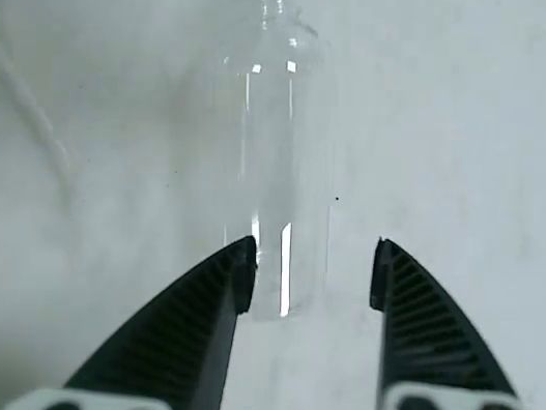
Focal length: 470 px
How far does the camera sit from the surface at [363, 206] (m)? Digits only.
0.198
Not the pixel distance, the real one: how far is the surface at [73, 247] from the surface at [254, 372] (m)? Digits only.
0.092
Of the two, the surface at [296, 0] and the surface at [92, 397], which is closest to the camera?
surface at [92, 397]
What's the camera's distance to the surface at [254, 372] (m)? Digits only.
0.206
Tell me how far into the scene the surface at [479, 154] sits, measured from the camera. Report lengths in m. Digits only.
0.200
